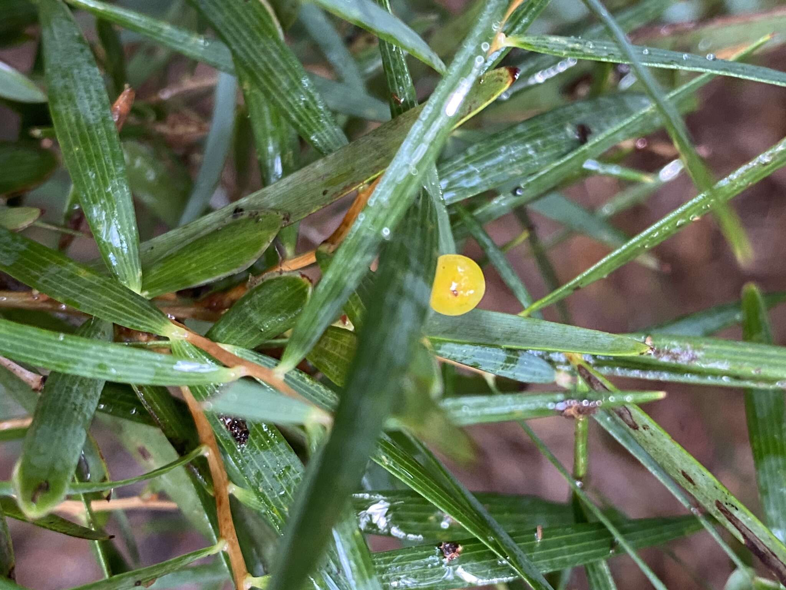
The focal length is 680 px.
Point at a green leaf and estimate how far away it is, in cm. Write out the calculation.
Pixel: (330, 171)
Endpoints: (144, 259), (512, 80)
Size in the image = √((512 − 144)² + (259 − 80)²) = 409 px
Actual size ≈ 5.5 cm
Distance = focal length × actual size ÷ size in the image = 680 × 5.5 ÷ 409 = 9.1 cm
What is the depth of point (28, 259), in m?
0.084
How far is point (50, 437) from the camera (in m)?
0.081
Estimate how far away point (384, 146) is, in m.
0.089
